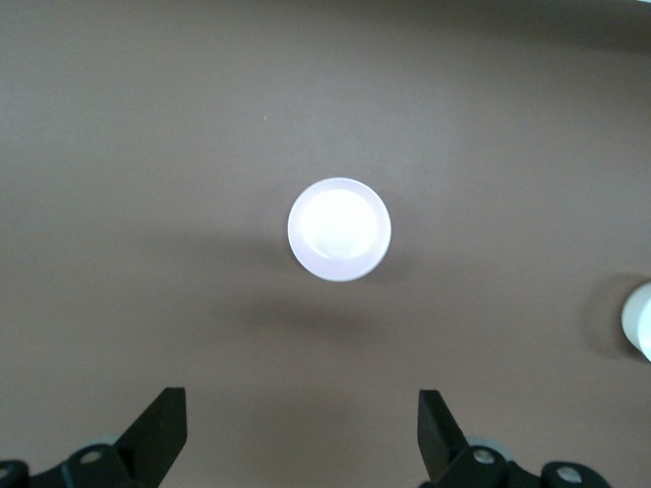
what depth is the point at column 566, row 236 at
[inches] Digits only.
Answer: 19.8
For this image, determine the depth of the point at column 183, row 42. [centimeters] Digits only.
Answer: 46.8
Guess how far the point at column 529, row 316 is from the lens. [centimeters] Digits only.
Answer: 51.8
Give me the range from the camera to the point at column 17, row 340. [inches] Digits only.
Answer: 20.5
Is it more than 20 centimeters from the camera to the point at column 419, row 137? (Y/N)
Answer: Y
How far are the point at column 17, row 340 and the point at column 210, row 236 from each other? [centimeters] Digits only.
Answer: 29.8
